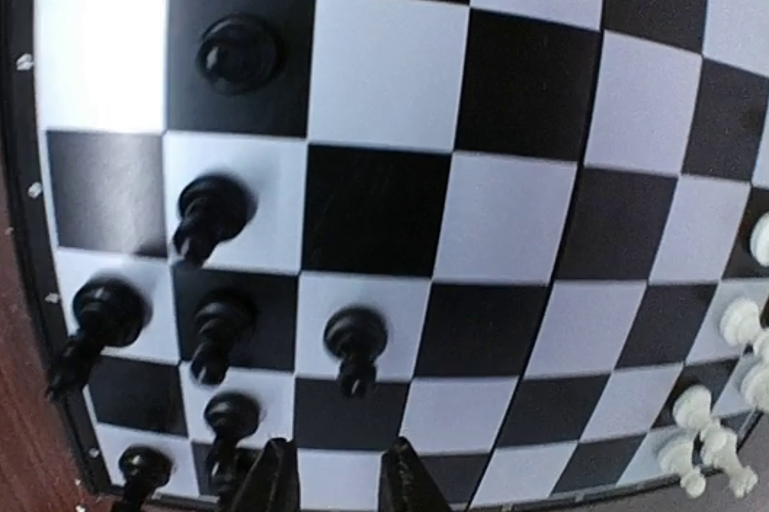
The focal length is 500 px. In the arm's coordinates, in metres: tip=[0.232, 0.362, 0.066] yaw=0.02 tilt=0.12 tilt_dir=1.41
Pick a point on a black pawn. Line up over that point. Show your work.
Black pawn: at (356, 332)
Spot straight below the gripper: (335, 393)
Gap right in the image ≈ 0.005 m
Gap up in the image ≈ 0.013 m
Image right, in the arm's axes = (cos(yaw), sin(yaw)) = (cos(0.02), sin(0.02)) = (1.000, 0.020)
Image up, in the arm's axes = (-sin(yaw), cos(yaw)) = (-0.020, 1.000)
Move = gap right · image right + gap up · image up = 0.005 · (1.000, 0.020) + 0.013 · (-0.020, 1.000) = (0.005, 0.013) m
Target = tip + move = (0.232, 0.362) + (0.005, 0.013) = (0.237, 0.375) m
Length of the move = √(0.005² + 0.013²) = 0.014 m
Lined up to begin with (within 0.02 m)? 0.014 < 0.02, so yes
